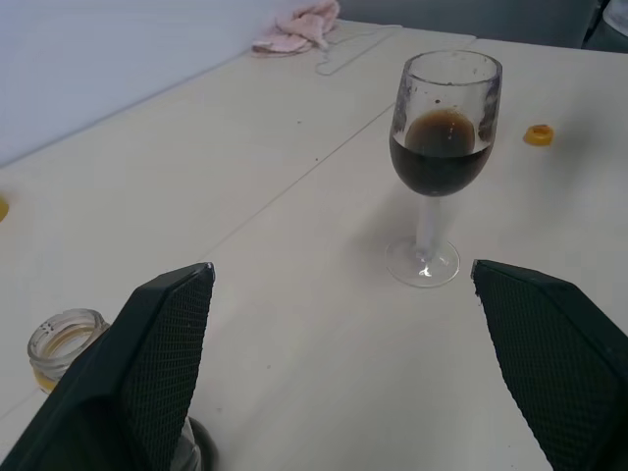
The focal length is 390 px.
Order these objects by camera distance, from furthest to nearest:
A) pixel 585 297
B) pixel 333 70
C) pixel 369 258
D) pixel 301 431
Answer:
pixel 333 70
pixel 369 258
pixel 301 431
pixel 585 297

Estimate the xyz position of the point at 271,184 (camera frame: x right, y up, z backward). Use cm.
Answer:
(-5.0, 6.6, -46.4)

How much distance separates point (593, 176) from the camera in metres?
0.42

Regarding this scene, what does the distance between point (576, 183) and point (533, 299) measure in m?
0.42

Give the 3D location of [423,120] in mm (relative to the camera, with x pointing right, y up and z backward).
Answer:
(70, 76, -245)

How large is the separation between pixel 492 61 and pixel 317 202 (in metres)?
0.23

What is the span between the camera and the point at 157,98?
681mm

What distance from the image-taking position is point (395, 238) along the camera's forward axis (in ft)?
1.25

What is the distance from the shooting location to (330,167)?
0.48 m

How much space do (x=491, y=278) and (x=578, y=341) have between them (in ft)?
0.10

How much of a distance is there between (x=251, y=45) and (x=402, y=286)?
0.74 meters

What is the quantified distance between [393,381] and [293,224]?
0.634 ft

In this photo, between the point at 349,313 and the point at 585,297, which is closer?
the point at 585,297

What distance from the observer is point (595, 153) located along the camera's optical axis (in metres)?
0.45

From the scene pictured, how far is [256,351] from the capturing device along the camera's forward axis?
30.9cm

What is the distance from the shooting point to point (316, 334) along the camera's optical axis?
0.32 m

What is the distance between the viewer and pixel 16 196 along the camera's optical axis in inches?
19.93

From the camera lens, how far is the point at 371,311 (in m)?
0.33

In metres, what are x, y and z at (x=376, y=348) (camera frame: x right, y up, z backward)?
(0.049, -0.084, -0.300)

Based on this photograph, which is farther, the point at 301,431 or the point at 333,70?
the point at 333,70

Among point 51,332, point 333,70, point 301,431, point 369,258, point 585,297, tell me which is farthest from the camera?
point 333,70

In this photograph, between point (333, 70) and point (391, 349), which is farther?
point (333, 70)

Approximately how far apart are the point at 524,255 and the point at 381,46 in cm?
56.8
